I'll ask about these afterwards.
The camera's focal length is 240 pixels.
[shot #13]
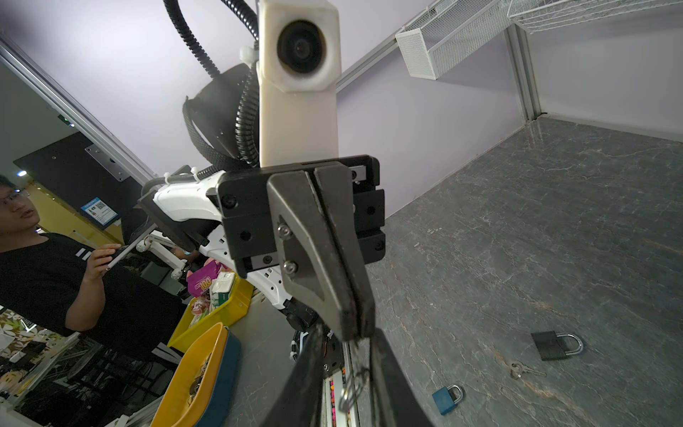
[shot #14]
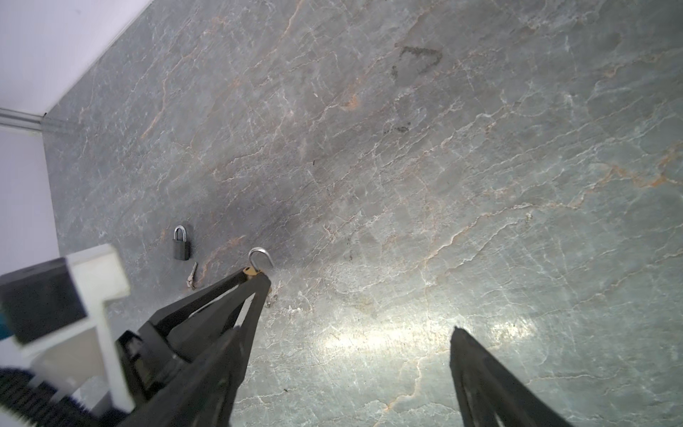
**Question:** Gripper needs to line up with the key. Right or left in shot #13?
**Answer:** right

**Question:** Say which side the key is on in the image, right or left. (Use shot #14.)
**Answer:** left

